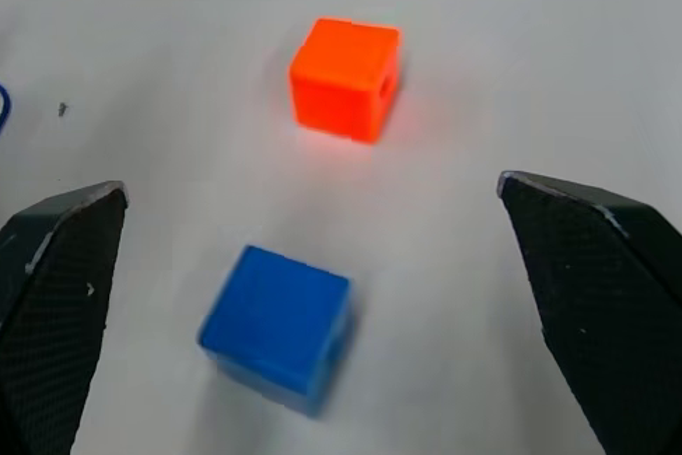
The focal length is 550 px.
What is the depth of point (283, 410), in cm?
14.2
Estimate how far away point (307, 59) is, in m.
0.180
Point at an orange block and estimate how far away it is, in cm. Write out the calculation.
Pixel: (343, 70)
Edges: (329, 131), (356, 24)
Size in the image = sqrt((356 - 329)^2 + (131 - 24)^2) = 110 px
Real size ≈ 3.8 cm
Distance = focal length * real size / size in the image = 550 * 3.8 / 110 = 19.0 cm
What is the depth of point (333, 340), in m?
0.136
